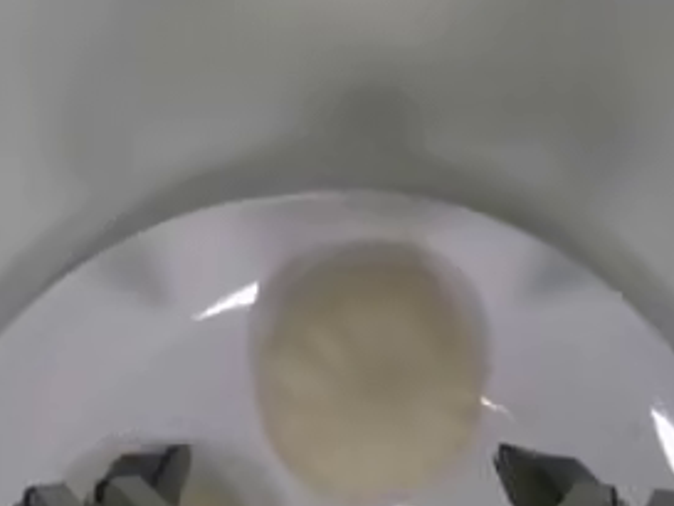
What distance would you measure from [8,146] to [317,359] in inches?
5.49

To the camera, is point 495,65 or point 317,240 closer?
point 317,240

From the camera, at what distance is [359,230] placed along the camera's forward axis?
0.941 feet

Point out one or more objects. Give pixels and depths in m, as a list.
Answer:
- baozi (371,369): 0.297 m

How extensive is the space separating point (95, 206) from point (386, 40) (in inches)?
5.06

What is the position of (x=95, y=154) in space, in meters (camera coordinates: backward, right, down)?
(-0.301, -0.091, -0.037)

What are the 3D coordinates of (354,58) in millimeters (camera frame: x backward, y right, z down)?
(-315, 6, -75)

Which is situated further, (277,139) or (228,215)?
(277,139)

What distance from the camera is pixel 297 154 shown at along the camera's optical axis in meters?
0.309

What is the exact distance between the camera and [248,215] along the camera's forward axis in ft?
0.916

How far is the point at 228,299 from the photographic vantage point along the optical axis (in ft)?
0.939

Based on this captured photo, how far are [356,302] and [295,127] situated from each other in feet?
0.236

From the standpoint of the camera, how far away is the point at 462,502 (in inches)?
11.88

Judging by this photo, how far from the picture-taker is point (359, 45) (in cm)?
31.6

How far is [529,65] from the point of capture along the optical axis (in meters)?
0.322

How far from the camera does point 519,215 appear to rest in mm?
317

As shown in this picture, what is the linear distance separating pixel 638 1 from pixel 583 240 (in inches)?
3.92
